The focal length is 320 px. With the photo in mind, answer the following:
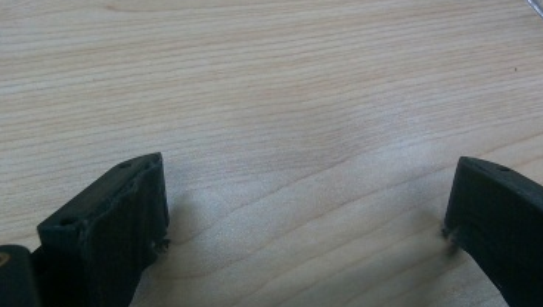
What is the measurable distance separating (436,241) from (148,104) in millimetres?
115

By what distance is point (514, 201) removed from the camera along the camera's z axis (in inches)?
2.71

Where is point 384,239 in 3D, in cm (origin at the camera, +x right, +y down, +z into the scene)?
(3.7, 2.8, 10.2)

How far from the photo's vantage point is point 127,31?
14.2 cm

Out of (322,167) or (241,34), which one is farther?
(241,34)

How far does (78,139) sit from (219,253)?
0.068 m

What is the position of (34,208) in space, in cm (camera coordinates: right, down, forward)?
(-8.0, 1.9, 10.8)

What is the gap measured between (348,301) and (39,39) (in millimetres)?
162

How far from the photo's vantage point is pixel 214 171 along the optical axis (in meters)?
0.113

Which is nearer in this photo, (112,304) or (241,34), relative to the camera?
(112,304)

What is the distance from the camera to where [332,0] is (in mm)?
150

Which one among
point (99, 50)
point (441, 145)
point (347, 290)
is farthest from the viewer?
point (99, 50)

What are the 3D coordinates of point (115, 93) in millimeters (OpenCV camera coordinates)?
(-61, -24, 128)

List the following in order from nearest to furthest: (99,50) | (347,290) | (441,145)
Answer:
(347,290) < (441,145) < (99,50)

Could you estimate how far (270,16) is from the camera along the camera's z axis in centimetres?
14.6

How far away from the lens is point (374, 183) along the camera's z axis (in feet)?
0.363

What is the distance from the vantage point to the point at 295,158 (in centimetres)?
11.5

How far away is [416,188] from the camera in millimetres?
110

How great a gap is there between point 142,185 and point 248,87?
65 mm

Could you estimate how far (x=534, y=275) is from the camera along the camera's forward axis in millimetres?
63

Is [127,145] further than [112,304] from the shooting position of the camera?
Yes

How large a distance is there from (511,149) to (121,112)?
0.146 meters

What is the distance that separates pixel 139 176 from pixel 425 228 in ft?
0.292
